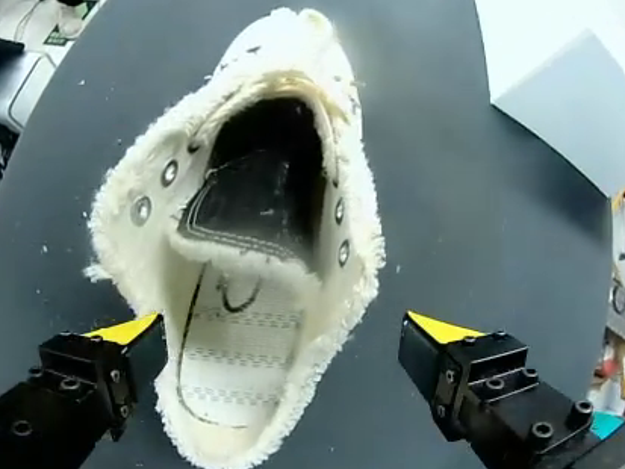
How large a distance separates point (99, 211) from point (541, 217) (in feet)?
1.15

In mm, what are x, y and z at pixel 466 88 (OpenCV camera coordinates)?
(152, -136, 259)

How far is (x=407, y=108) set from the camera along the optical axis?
0.23 metres

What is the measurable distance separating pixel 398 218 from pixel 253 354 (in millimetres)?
131

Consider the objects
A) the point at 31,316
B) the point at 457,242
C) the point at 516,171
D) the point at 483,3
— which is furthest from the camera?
the point at 483,3

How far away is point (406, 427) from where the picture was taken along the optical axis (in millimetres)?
200

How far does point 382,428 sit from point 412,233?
143mm

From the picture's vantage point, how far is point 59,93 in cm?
16.2

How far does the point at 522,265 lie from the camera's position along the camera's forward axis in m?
0.25

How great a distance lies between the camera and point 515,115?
0.27m

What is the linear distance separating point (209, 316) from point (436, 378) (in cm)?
12.3

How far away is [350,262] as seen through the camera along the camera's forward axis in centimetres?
9.9

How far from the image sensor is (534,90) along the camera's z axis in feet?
0.74

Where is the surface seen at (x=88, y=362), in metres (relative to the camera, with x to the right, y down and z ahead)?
(-0.055, 0.034, 0.061)

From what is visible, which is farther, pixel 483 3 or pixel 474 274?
pixel 483 3

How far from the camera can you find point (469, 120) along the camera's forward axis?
9.95 inches

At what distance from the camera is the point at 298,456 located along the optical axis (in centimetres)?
17.7

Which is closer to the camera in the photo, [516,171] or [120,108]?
[120,108]

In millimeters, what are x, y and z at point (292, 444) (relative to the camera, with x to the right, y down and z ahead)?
(-10, 138, 177)

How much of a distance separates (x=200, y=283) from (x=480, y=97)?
0.29 m

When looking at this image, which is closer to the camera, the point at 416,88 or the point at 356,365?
the point at 356,365

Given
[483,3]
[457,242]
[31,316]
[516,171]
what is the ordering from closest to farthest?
1. [31,316]
2. [457,242]
3. [516,171]
4. [483,3]

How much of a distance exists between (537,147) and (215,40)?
0.34 m
